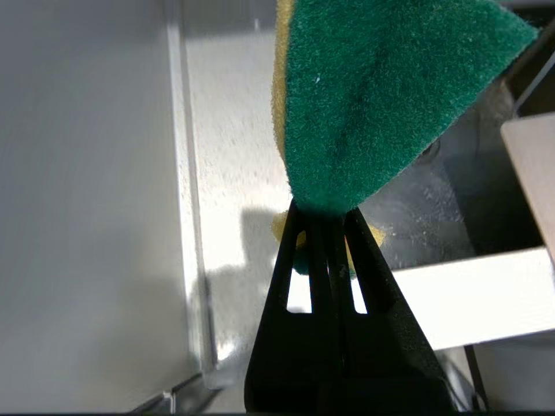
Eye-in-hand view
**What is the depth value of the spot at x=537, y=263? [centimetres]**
Looks like 48 cm.

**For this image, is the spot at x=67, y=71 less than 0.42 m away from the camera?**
yes

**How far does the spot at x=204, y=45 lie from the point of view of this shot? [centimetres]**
The camera is 58 cm from the spot at x=204, y=45.

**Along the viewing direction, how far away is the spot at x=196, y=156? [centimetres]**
Estimated at 53 cm.

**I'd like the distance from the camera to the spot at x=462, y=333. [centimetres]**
It's 44 cm away.

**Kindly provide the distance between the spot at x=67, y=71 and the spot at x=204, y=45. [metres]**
I get 0.36 m.

